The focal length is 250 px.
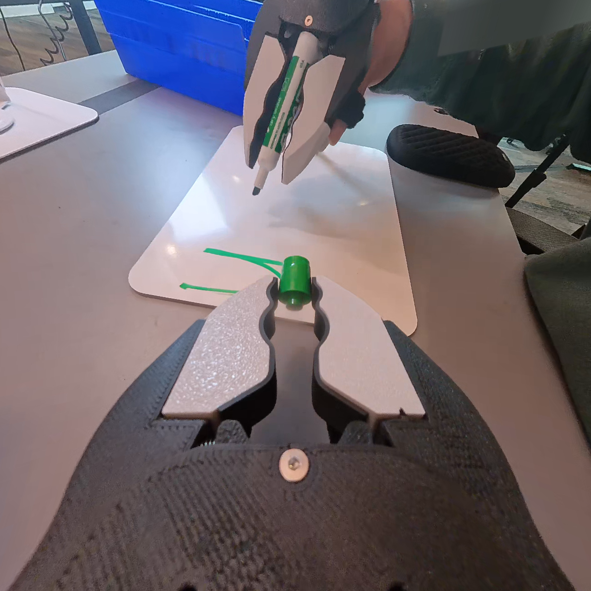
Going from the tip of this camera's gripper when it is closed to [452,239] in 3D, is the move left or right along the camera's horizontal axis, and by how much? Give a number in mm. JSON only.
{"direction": "right", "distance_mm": 171}

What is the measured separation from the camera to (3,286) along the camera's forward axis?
0.18 m

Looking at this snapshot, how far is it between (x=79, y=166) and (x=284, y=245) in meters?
0.25

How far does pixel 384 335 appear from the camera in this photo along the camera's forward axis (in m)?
0.09

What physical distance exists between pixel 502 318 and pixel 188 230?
0.29 metres

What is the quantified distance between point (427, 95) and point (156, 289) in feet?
1.06

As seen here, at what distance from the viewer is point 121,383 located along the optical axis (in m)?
0.15

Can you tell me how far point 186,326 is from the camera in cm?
17.5

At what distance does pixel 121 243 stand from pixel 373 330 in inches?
8.81

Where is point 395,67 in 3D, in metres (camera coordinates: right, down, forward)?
(0.091, -0.208, 0.226)

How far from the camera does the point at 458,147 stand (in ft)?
1.21

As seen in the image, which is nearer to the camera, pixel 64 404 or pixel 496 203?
pixel 64 404

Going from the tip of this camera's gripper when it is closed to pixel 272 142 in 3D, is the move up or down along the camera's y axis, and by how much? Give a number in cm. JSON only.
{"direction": "up", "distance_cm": 11.7}

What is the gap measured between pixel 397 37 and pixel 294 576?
0.32m

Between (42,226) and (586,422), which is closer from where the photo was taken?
(586,422)

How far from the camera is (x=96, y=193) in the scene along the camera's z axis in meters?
0.25

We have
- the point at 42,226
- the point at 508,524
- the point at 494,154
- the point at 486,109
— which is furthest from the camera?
the point at 494,154

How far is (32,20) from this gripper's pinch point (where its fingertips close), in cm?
497.8

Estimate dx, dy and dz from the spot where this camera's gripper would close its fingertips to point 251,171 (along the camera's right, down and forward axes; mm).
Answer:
(-54, -142, 157)

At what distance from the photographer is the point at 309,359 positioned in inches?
6.74

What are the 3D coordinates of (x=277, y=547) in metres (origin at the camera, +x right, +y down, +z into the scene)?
(-0.003, 0.041, 0.040)

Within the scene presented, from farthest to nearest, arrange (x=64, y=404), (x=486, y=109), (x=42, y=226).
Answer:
1. (x=486, y=109)
2. (x=42, y=226)
3. (x=64, y=404)

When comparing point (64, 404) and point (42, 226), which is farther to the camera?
point (42, 226)

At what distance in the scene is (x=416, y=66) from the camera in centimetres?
22.8

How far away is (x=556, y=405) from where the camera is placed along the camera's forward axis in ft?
0.56

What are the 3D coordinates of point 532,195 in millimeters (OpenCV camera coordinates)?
(1872, -785, 1954)

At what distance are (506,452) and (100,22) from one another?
15.917 feet
